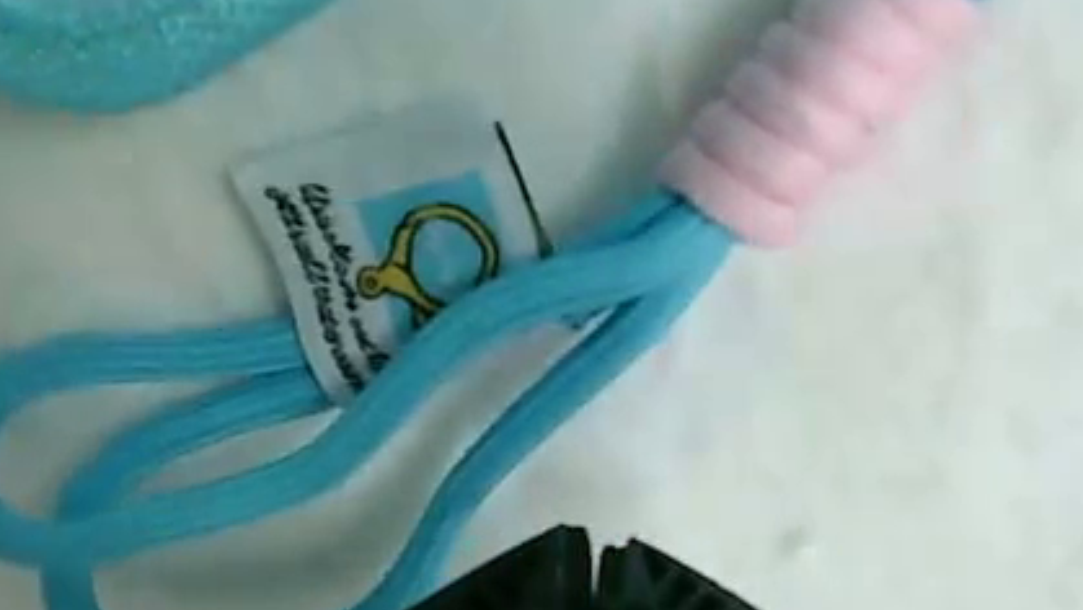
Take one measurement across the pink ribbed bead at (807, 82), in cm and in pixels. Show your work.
Physical span ≈ 1.5 cm
Edge pixels: (761, 42), (870, 137)
Apparent span = √((870 − 761)² + (137 − 42)²) = 145 px
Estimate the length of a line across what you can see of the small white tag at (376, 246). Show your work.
Physical span ≈ 3.0 cm
Edge pixels: (287, 284), (523, 185)
Apparent span = √((523 − 287)² + (284 − 185)²) = 256 px
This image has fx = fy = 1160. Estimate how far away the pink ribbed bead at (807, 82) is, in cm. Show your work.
Depth = focal length × physical span / apparent span = 1160 × 1.5 / 145 = 12.0 cm
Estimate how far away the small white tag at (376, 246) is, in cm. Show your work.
Depth = focal length × physical span / apparent span = 1160 × 3.0 / 256 = 13.6 cm
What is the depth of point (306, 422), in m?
0.14
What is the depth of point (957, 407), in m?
0.14
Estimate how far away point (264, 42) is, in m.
0.12
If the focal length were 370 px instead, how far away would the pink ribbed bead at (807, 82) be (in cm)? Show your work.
Depth = focal length × physical span / apparent span = 370 × 1.5 / 145 = 3.8 cm
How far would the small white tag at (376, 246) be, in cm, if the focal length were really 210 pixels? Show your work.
Depth = focal length × physical span / apparent span = 210 × 3.0 / 256 = 2.5 cm
